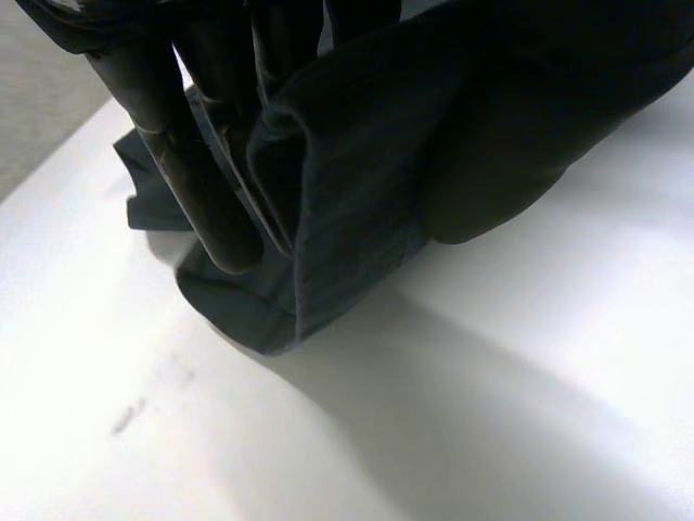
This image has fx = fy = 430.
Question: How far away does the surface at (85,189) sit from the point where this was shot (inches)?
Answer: Approximately 21.3 in.

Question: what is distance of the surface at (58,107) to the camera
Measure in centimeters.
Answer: 64.9 cm.

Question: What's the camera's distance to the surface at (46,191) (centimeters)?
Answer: About 59.3 cm from the camera.

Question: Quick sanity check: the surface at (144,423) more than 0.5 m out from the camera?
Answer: no

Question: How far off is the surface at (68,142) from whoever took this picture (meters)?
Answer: Looks like 0.657 m.

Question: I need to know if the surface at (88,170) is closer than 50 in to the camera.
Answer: yes

